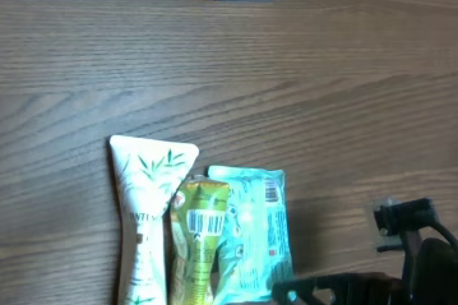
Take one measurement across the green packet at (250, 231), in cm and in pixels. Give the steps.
Real size: about 12.1 cm
Edges: (247, 169), (255, 302)
Size in the image = sqrt((255 - 247)^2 + (302 - 169)^2) = 133 px
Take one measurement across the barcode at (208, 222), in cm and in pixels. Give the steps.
Real size: about 2.9 cm
Edges: (188, 221), (223, 224)
Size in the image = sqrt((223 - 188)^2 + (224 - 221)^2) = 35 px
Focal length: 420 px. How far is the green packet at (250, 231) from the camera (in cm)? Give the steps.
Distance from the camera = focal length * real size / size in the image = 420 * 12.1 / 133 = 38.2 cm
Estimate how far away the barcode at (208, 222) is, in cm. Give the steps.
Distance from the camera = focal length * real size / size in the image = 420 * 2.9 / 35 = 34.8 cm
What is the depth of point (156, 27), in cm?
41.1
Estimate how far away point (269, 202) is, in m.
0.396
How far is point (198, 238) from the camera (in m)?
0.341
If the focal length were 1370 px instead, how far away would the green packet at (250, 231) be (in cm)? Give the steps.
Distance from the camera = focal length * real size / size in the image = 1370 * 12.1 / 133 = 124.6 cm
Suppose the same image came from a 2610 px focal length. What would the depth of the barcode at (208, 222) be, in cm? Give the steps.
Distance from the camera = focal length * real size / size in the image = 2610 * 2.9 / 35 = 216.3 cm
